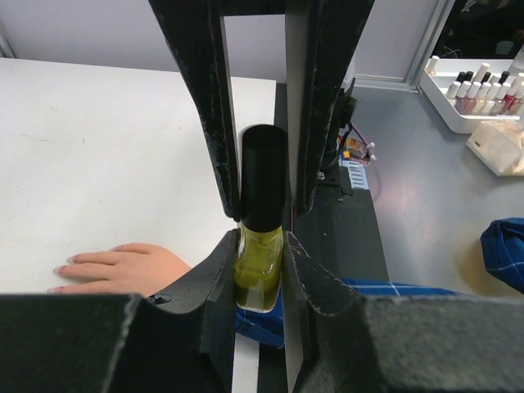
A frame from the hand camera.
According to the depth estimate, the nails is 40.1 cm from the camera.
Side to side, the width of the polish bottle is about 1.5 cm.
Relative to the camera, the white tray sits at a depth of 67.6 cm.
